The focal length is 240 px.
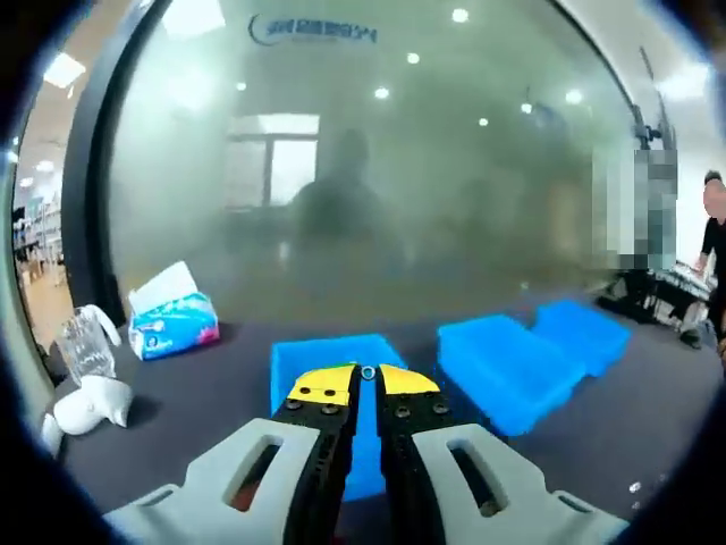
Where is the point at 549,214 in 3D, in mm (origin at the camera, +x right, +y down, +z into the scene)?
(468, -131, 494)

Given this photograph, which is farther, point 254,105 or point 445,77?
point 445,77

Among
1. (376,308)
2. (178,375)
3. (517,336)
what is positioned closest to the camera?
(178,375)

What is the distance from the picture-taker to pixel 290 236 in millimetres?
349

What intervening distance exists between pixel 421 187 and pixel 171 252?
1.428ft

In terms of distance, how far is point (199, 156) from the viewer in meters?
0.273

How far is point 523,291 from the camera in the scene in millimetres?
525

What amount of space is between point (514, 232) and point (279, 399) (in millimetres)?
532

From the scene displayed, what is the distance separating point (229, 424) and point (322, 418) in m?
0.184

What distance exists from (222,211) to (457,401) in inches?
15.70

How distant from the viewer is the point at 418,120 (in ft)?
1.161

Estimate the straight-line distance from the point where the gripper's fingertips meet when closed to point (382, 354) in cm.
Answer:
11.6

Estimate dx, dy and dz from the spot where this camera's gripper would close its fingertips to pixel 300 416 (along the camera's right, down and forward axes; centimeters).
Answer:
(-2.0, -0.3, -6.2)

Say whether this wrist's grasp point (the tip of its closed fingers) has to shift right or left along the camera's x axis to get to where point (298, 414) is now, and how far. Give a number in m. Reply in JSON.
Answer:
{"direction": "left", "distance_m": 0.020}

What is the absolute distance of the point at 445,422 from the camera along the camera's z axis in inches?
2.39

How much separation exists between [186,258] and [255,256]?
12.6 cm

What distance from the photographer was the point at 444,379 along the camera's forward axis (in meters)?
0.252

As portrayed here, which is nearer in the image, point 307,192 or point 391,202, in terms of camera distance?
point 307,192

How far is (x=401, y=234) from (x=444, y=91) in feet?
0.951

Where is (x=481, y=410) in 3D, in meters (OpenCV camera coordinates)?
(0.113, 0.150, 0.194)

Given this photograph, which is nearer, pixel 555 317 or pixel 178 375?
pixel 178 375

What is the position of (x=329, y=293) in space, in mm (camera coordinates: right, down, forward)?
(-68, 48, 389)

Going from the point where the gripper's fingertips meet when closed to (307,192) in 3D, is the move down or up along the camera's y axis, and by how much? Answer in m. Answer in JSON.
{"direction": "up", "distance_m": 0.157}

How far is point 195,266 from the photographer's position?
1.030 ft

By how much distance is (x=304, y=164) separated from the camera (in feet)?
1.071

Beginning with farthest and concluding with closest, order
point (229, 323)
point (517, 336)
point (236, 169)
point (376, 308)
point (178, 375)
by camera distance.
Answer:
point (376, 308) → point (229, 323) → point (236, 169) → point (517, 336) → point (178, 375)

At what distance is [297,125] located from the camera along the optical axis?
1.009ft
